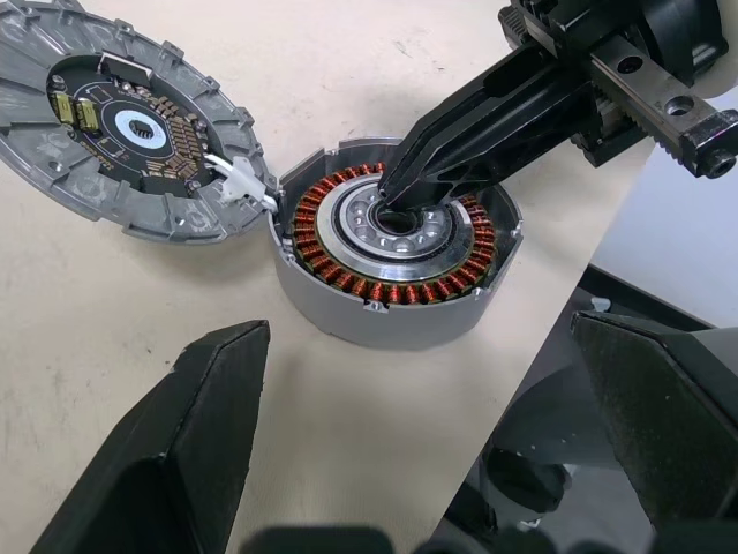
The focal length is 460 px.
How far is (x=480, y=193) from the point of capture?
18.1 cm

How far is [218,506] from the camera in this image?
7.0 cm

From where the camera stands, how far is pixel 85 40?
5.28 inches

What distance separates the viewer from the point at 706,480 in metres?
0.063

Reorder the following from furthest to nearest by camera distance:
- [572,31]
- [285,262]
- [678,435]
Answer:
[285,262]
[572,31]
[678,435]

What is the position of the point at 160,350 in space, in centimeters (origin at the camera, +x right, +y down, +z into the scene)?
(-6.9, 2.3, 14.5)

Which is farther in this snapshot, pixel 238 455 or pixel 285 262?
pixel 285 262

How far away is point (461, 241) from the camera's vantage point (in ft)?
0.522

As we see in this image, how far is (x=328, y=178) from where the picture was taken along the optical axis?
173 mm

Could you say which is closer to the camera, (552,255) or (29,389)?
(29,389)

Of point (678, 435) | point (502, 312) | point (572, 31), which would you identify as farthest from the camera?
point (502, 312)

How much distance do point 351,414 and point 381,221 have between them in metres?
0.066

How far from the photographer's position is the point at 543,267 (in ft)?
0.634

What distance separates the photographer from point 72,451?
0.124 metres

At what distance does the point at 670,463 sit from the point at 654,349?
0.018 metres

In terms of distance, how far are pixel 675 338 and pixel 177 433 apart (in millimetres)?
80

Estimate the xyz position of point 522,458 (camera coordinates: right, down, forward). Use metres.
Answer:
(0.157, 0.189, 0.476)

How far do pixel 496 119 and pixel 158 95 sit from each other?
0.112m

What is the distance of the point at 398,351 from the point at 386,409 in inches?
0.86

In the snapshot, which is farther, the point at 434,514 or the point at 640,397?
the point at 434,514

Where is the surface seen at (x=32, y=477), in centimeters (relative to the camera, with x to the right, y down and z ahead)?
(-9.1, 5.3, 11.9)

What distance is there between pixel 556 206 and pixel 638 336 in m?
0.152

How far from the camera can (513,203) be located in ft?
0.564
